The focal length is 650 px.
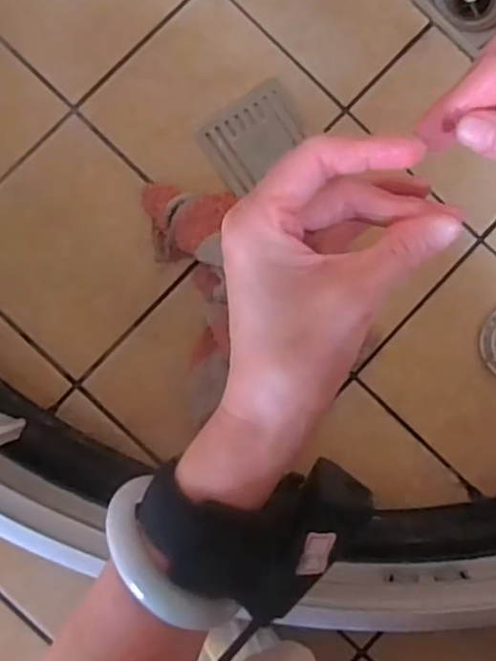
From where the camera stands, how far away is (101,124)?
506 mm

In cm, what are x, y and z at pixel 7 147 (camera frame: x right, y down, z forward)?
(-17.8, -14.0, 50.7)

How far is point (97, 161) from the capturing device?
19.89 inches

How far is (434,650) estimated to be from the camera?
1.694 ft

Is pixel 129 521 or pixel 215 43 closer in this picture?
pixel 129 521

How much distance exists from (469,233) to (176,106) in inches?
9.88

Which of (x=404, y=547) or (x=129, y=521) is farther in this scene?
(x=404, y=547)

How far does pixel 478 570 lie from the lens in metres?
0.428

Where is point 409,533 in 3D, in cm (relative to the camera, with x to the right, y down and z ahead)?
(12.0, 14.7, 47.3)

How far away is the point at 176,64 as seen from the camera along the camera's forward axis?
0.504 metres

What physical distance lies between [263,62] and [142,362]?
0.825 ft

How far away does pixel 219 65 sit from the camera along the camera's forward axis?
0.500 metres

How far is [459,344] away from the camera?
1.632ft

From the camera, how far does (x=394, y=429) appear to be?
0.503 m

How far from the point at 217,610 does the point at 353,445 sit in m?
0.248

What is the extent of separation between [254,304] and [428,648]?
0.404 m

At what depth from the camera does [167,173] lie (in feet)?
1.642

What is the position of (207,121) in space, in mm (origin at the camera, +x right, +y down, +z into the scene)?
(-29, -162, 497)

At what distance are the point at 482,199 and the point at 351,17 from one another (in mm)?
180

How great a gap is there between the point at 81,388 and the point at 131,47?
0.875 ft
